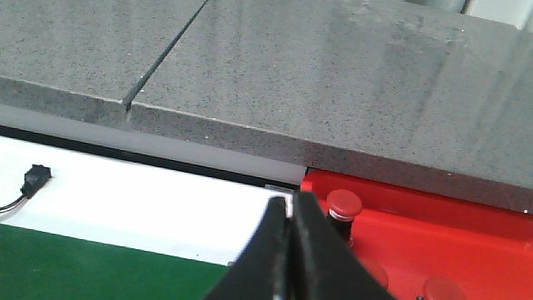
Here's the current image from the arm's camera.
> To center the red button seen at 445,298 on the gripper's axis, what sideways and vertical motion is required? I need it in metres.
The gripper should go 0.133 metres right and 0.223 metres down.
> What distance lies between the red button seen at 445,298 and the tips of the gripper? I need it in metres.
Estimated at 0.336 metres.
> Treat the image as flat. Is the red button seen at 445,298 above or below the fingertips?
In the image, the red button seen at 445,298 is below the fingertips.
